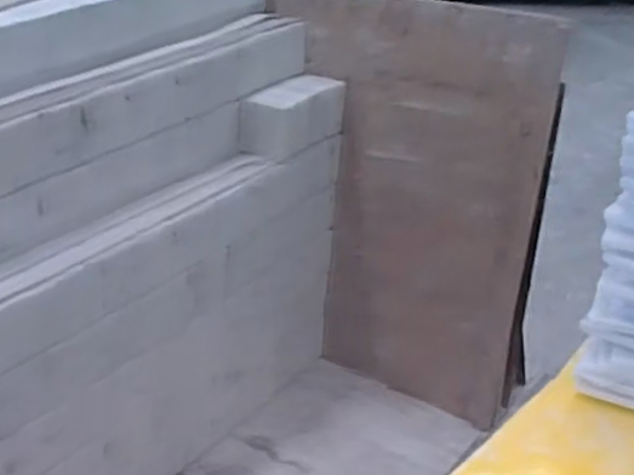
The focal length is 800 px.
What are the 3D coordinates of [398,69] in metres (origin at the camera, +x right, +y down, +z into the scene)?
(0.153, -0.317, 1.529)

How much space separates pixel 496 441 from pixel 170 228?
704 mm

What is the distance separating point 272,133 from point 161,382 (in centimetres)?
49.6

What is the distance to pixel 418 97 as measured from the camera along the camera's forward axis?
1.520 m

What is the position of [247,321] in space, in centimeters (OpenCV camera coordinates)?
(-13.5, 16.5, 155.5)

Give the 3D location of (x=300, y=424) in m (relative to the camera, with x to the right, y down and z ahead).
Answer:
(-0.035, 0.384, 1.621)

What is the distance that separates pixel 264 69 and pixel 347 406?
699mm

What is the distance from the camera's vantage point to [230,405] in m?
1.576

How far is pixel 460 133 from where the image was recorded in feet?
4.858

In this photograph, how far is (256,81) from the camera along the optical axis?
4.869 ft

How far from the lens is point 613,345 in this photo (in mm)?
829

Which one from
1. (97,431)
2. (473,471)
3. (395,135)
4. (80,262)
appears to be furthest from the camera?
(395,135)

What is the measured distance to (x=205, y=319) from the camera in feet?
4.813

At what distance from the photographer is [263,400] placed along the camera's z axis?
1644mm

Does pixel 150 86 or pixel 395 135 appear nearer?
pixel 150 86

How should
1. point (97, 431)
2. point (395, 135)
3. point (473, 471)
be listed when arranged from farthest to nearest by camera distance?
1. point (395, 135)
2. point (97, 431)
3. point (473, 471)

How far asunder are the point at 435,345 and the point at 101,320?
67.8 cm

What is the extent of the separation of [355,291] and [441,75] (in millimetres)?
488

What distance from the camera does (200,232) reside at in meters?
1.392

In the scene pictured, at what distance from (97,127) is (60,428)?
488 millimetres

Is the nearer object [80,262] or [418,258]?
[80,262]

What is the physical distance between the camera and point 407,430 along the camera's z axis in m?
1.568

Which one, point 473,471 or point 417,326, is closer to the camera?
point 473,471
